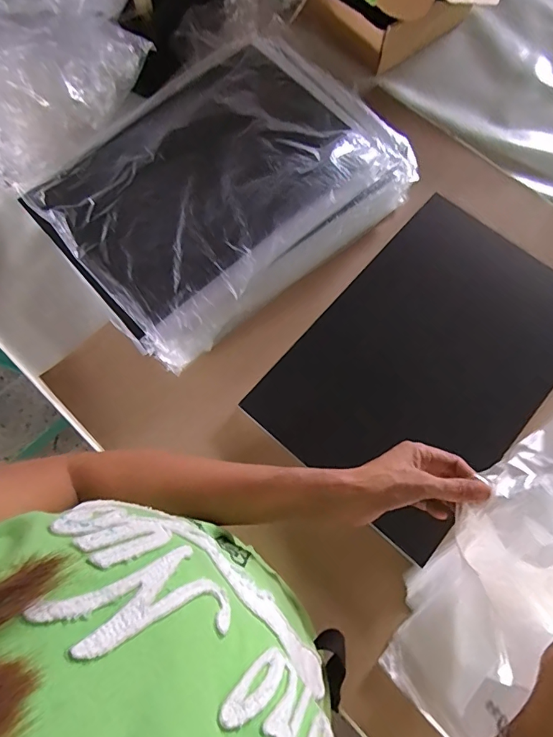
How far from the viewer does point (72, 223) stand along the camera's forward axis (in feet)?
1.72

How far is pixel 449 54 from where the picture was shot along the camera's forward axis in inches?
27.08

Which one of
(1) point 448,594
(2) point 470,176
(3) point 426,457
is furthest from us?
(2) point 470,176

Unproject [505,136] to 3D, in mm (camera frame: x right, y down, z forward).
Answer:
(331, -336, 641)

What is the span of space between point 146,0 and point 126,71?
0.15m

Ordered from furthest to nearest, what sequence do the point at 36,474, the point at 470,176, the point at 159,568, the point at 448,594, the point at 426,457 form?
the point at 470,176
the point at 448,594
the point at 426,457
the point at 36,474
the point at 159,568

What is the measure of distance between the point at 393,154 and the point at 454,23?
0.33 metres

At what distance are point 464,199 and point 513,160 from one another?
0.392ft

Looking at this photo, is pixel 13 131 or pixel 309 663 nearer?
pixel 309 663

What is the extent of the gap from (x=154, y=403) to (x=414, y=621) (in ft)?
1.19

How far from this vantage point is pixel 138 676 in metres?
0.18

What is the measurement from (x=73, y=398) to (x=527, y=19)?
0.90 m

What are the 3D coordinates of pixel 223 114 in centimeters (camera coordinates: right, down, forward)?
(-6.7, -32.0, 55.7)

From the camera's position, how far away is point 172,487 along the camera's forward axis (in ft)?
1.13

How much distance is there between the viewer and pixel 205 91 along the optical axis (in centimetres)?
58.0

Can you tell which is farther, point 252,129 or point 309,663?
point 252,129

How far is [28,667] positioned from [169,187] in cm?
49.9

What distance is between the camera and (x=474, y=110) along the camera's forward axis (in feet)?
2.16

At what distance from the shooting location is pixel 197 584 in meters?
0.23

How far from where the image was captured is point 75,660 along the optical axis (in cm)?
16.7

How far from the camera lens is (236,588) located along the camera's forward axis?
10.79 inches

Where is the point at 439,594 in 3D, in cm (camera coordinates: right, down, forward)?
(16.4, 22.8, 44.7)

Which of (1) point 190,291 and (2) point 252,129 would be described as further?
(2) point 252,129
